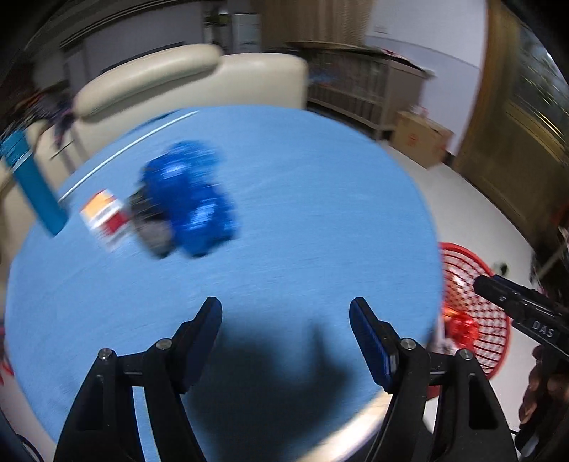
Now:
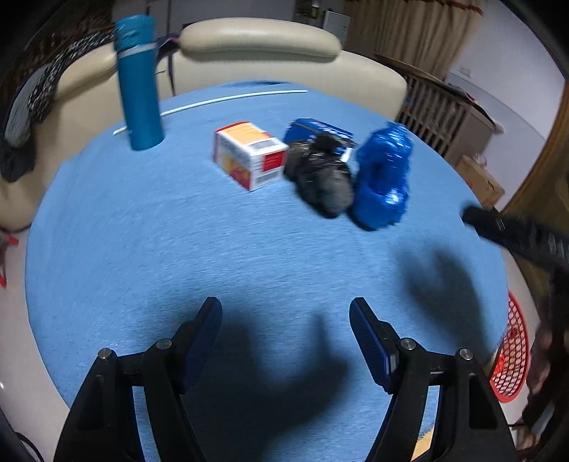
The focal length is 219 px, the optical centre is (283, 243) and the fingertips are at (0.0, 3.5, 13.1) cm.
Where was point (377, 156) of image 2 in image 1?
[157, 189]
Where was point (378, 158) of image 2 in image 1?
[159, 192]
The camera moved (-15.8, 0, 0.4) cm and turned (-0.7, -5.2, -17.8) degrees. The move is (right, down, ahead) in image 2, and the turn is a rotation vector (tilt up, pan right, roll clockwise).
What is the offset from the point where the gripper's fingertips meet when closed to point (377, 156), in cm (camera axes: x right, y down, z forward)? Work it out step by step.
Match in image 1: (157, 189)
Lens distortion: too large to triangulate
Estimated depth: about 17.4 cm
Right of the camera: about 8.5 cm
Down from the camera: about -7.9 cm
Offset = (right, down, depth) - fingertips = (8.5, -7.9, 17.4) - (0.0, 3.5, 13.1) = (8.5, -11.4, 4.3) cm
If I closed now, would that point be between the fingertips? no
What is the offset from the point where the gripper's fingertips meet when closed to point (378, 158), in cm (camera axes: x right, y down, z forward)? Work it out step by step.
Match in image 1: (159, 192)
Lens distortion: too large to triangulate
Estimated depth: about 17.4 cm
Right of the camera: about 8.6 cm
Down from the camera: about -7.7 cm
Offset = (right, down, depth) - fingertips = (8.6, -7.7, 17.4) - (0.0, 3.5, 13.1) = (8.6, -11.2, 4.3) cm
If I closed now, would that point be between the fingertips? no
